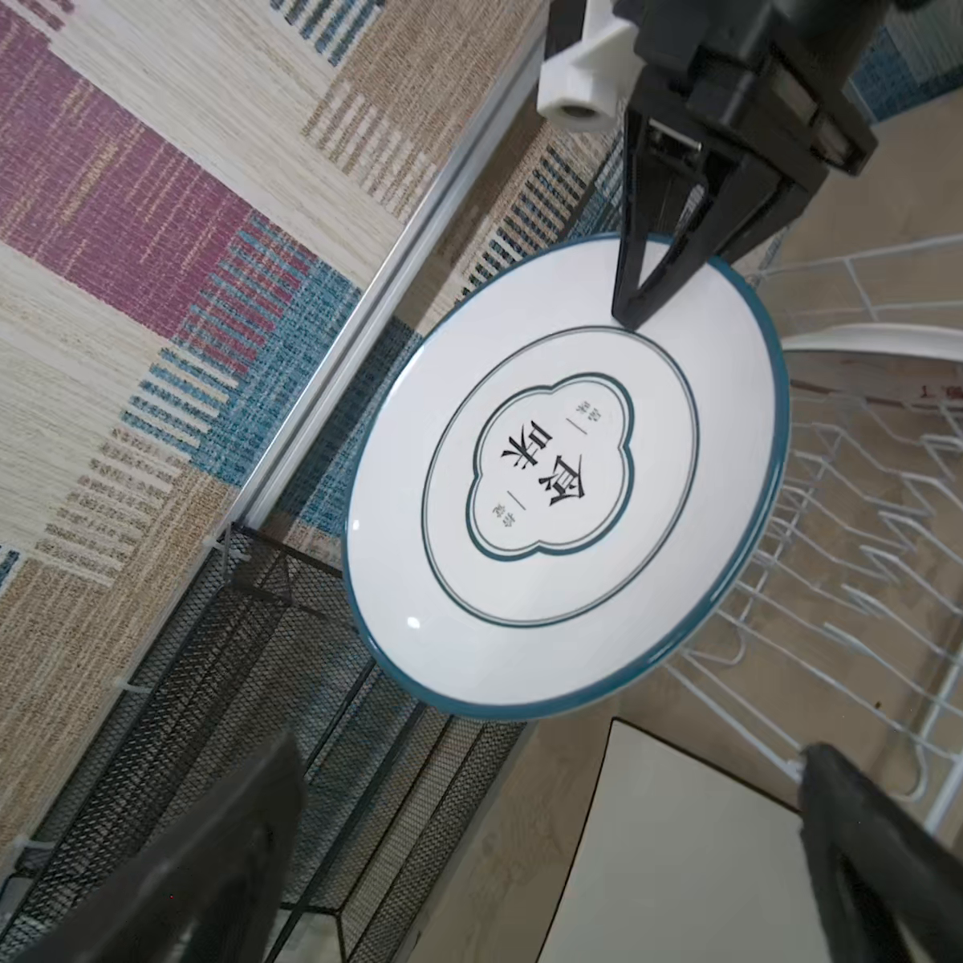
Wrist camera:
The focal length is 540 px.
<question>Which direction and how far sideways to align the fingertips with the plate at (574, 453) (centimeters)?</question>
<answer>About 1.4 centimeters right, I think.</answer>
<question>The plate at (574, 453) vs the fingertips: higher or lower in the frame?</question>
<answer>The plate at (574, 453) is higher in the frame.</answer>
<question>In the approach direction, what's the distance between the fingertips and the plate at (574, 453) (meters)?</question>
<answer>0.141 meters or so.</answer>
